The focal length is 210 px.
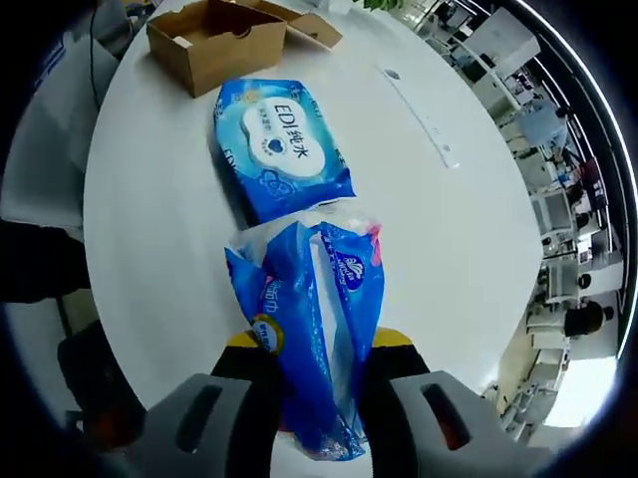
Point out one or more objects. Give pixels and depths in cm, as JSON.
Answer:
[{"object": "blue plastic tissue pack", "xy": [315, 330], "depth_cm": 7.1}]

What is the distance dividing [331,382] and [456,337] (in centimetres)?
29.4

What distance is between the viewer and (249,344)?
0.081 meters

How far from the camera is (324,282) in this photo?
0.084 meters

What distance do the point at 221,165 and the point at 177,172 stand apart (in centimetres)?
5.3

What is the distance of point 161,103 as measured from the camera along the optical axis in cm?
19.2

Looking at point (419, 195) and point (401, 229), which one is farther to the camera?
point (419, 195)

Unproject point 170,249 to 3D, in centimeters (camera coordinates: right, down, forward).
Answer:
(-14.7, 1.4, 17.0)

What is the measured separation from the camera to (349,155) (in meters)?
0.252

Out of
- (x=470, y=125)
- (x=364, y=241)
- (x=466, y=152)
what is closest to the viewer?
(x=364, y=241)

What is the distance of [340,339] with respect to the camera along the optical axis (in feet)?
0.248

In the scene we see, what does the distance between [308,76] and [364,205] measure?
23.9 cm

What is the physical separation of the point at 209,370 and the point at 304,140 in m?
0.249

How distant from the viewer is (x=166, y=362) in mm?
141

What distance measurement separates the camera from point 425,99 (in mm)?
361

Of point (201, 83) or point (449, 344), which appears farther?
point (449, 344)

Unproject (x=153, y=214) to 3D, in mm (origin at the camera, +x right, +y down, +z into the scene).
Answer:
(-175, -22, 169)

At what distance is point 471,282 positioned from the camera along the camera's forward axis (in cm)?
27.7
